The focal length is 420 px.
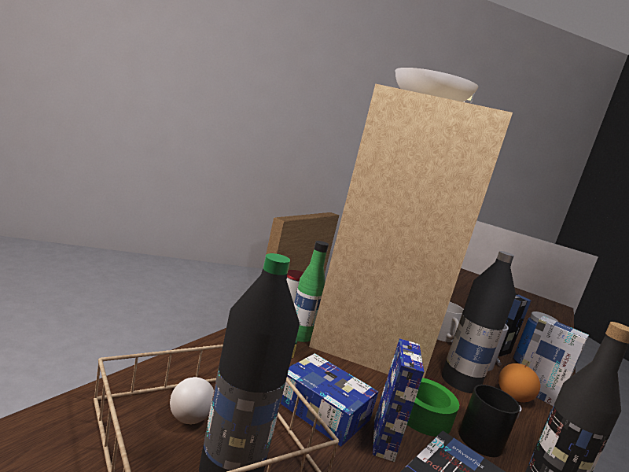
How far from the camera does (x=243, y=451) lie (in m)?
0.522

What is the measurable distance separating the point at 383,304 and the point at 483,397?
25.2 cm

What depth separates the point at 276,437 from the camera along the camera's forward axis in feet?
2.152

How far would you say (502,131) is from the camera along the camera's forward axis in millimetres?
772

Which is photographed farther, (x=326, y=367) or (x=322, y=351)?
(x=322, y=351)

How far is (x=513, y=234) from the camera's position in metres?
1.867

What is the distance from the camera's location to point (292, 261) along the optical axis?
2.872m

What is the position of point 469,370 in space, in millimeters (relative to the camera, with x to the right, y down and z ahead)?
(333, 288, 905)

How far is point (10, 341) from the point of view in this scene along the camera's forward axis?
1905mm

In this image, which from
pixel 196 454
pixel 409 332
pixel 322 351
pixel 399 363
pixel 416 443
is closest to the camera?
pixel 196 454

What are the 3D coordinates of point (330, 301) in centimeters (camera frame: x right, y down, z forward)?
(3.5, 14.3, 91.8)

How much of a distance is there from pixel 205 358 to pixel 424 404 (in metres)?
0.417

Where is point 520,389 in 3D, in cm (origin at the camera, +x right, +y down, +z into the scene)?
(43.7, 32.5, 89.6)

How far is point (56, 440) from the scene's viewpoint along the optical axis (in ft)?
1.835

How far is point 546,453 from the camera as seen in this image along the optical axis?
63.5 centimetres

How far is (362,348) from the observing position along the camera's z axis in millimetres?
919

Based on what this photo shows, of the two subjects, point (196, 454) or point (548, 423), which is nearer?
point (196, 454)

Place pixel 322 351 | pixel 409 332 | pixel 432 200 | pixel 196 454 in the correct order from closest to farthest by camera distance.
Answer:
1. pixel 196 454
2. pixel 432 200
3. pixel 409 332
4. pixel 322 351

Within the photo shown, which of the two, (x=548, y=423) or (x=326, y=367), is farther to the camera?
(x=326, y=367)

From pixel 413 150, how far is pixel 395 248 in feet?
0.646

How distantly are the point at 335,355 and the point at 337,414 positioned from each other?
271 mm

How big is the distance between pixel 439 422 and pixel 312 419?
0.229 meters

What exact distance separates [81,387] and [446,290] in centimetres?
67.3
